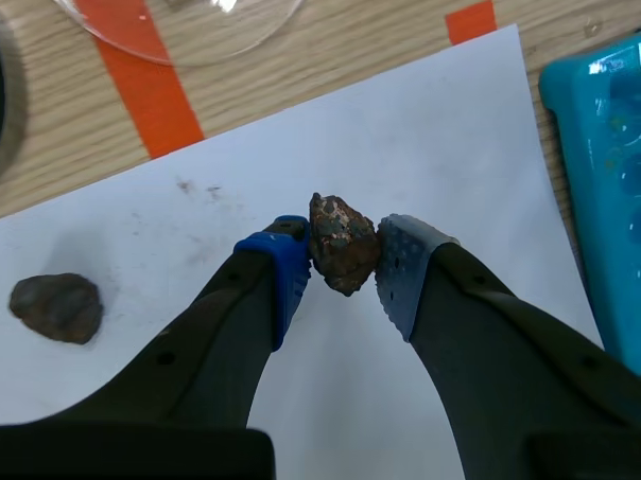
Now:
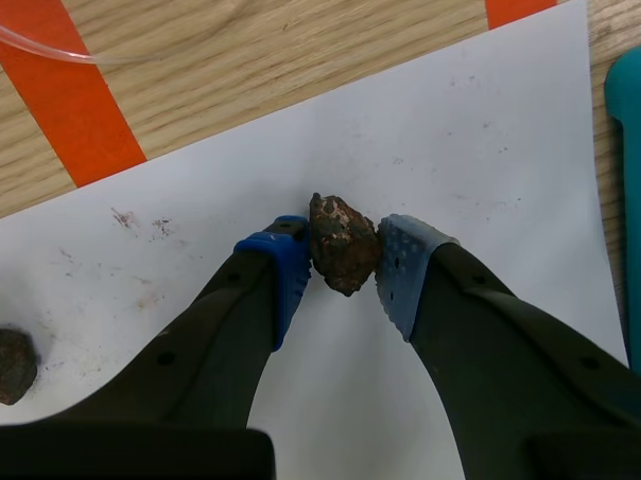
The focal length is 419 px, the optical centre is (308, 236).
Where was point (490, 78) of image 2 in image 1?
[456, 81]
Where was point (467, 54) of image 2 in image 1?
[438, 63]
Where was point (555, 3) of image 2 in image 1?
[496, 28]
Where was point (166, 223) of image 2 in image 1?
[216, 189]
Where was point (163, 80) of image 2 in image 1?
[221, 79]
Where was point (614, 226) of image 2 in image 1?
[563, 196]
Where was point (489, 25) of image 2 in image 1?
[452, 43]
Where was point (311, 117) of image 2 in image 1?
[328, 107]
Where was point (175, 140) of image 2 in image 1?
[227, 124]
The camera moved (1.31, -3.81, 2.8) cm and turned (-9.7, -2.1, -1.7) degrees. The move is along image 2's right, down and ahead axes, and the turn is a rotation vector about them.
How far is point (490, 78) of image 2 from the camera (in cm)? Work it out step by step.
Match in image 1: (456, 81)
Lens distortion: small
Without the rotation = (456, 81) rotated by (9.7, 2.1, 1.7) degrees = (493, -4)
Shift in y = -4 − 78 = -82 px
Pixels from centre = -4 − 236 = -240 px
Depth = (focal length × move down − pixels from centre × move ahead) / shift = (419 × (-3.81) − (-240) × 2.8) / (-82) = (-1596.39 − (-672)) / (-82) = -924.39 / (-82) = 11.3 cm
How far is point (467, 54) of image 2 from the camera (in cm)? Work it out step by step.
Match in image 1: (438, 63)
Lens distortion: small
Without the rotation = (438, 63) rotated by (9.7, 2.1, 1.7) degrees = (475, -25)
Shift in y = -25 − 54 = -79 px
Pixels from centre = -25 − 236 = -261 px
Depth = (focal length × move down − pixels from centre × move ahead) / shift = (419 × (-3.81) − (-261) × 2.8) / (-79) = (-1596.39 − (-730.8)) / (-79) = -865.59 / (-79) = 11.0 cm
